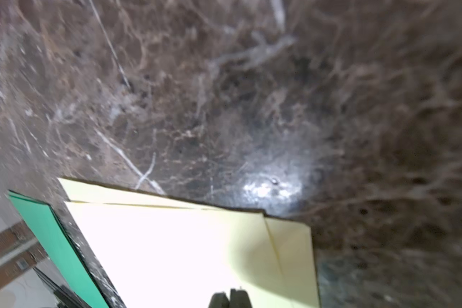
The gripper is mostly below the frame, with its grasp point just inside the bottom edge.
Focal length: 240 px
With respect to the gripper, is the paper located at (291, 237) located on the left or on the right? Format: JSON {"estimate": "right"}
